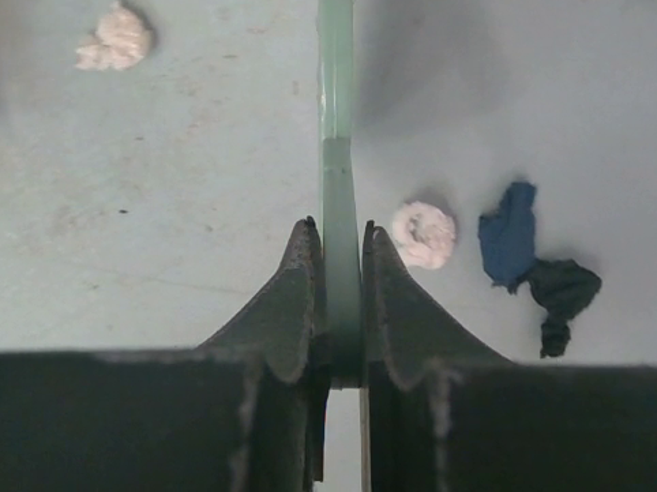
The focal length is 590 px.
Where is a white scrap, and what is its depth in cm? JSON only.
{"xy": [109, 51], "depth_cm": 28.8}
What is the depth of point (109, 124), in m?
0.296
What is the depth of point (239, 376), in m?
0.033
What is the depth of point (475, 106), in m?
0.343
